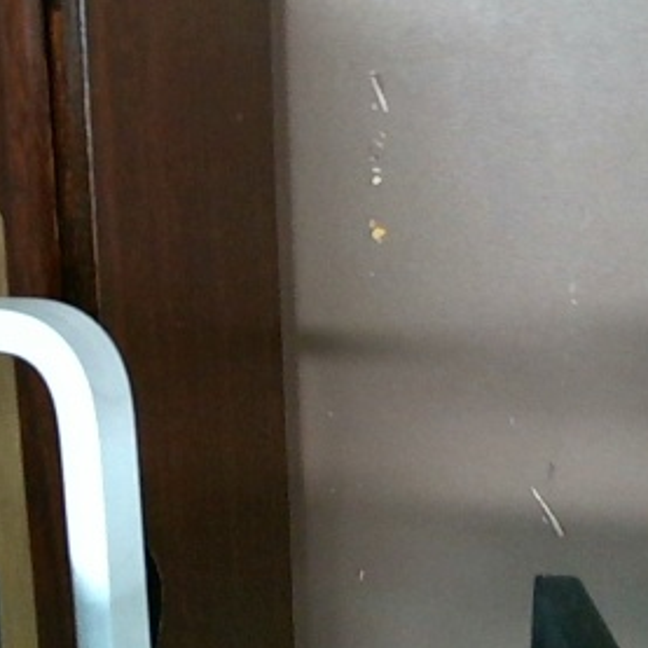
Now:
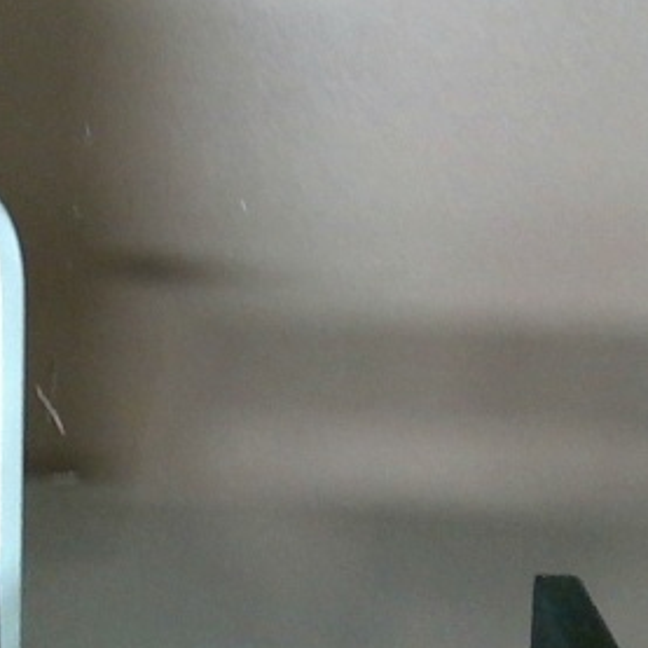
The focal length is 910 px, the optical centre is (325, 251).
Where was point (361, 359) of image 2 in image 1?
out of view
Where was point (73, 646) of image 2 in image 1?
out of view
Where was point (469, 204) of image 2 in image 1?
out of view
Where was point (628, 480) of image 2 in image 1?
out of view
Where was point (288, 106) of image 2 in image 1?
out of view
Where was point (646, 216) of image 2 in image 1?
out of view
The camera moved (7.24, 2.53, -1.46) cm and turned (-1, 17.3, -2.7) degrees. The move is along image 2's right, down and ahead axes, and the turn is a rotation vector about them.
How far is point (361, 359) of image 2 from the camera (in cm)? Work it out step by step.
Same point in image 1: out of view, so can't triangulate
Depth: about 29.9 cm
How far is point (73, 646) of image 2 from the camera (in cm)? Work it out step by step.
Same point in image 1: out of view, so can't triangulate
Depth: about 31.9 cm
